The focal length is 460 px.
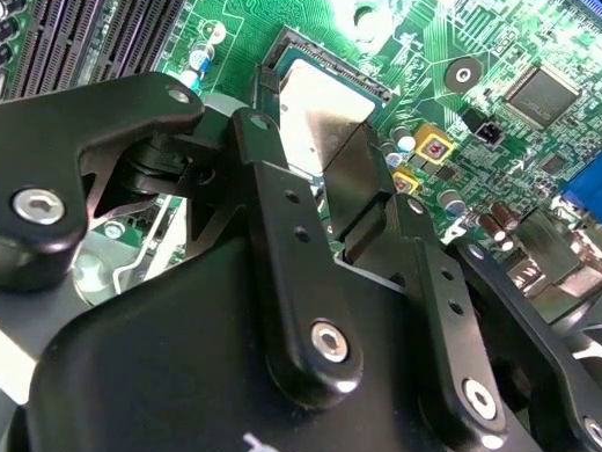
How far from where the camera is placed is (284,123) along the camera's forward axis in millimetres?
152

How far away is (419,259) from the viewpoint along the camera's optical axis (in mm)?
101

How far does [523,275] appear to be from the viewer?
205mm

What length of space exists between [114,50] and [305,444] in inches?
4.85

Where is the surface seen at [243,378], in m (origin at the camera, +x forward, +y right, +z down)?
(0.064, -0.008, 0.021)

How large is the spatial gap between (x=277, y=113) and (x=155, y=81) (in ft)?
0.111

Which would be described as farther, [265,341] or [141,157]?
[141,157]

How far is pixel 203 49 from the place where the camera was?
134mm

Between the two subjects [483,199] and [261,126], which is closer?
[261,126]

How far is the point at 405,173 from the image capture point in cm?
16.8

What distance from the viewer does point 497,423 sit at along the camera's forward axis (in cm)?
7.3

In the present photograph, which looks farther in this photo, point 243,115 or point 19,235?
point 243,115

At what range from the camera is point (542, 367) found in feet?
0.336

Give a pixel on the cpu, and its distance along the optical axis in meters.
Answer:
(317, 115), 0.152 meters

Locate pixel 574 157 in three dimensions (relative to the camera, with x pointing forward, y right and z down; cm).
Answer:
(17.6, 10.3, -2.6)

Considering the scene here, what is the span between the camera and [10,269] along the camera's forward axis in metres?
0.061

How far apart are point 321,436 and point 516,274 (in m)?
0.169
